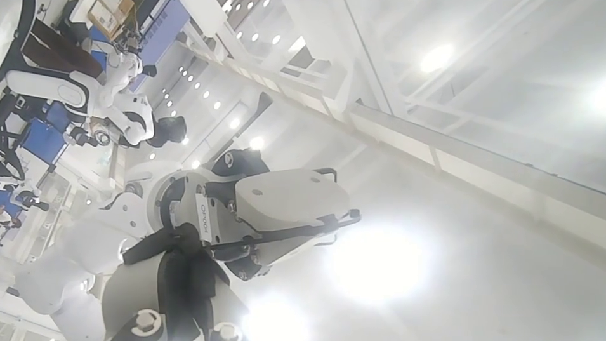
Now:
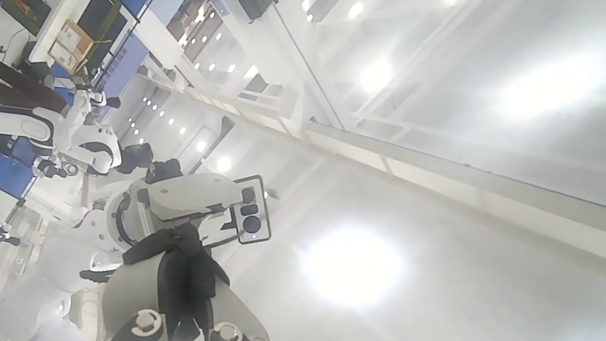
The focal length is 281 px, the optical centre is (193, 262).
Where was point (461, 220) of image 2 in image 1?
[511, 226]
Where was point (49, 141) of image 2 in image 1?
[83, 108]
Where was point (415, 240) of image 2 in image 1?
[455, 242]
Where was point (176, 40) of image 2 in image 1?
[219, 5]
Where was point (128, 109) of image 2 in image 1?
[163, 79]
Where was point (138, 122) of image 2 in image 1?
[171, 94]
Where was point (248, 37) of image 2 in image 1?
[299, 5]
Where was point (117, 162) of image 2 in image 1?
[149, 134]
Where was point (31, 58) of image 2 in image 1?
[72, 17]
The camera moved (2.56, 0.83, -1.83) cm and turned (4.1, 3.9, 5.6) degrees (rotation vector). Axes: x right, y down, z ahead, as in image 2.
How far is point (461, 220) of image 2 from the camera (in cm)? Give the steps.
Match in image 1: (511, 226)
Lens distortion: small
Corrected for the turn = (511, 226) rotated by (-4.1, -3.9, -5.6) degrees = (464, 221)
Parallax in x = 464 - 461 = 3 px, too small to triangulate
Depth by eye: about 389.3 cm
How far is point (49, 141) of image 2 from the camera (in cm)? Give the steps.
Match in image 1: (83, 108)
Lens distortion: small
Corrected for the turn = (83, 108) rotated by (-4.1, -3.9, -5.6) degrees = (51, 141)
Parallax in x = 51 - 49 = 2 px, too small to triangulate
Depth by eye: about 201.4 cm
